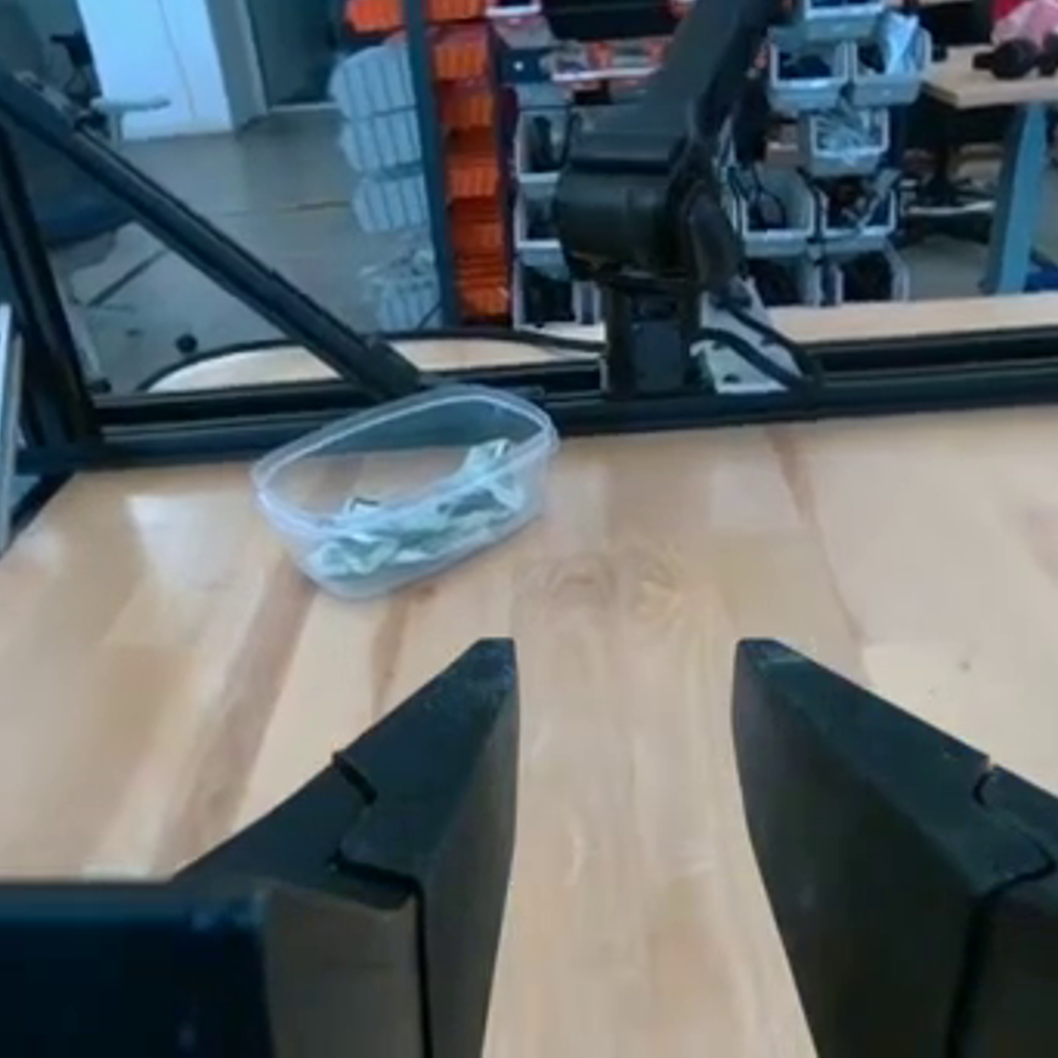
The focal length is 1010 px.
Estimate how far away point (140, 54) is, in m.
4.69
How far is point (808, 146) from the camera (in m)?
2.01
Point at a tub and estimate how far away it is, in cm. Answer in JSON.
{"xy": [310, 481], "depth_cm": 52.6}
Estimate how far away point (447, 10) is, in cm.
227.3
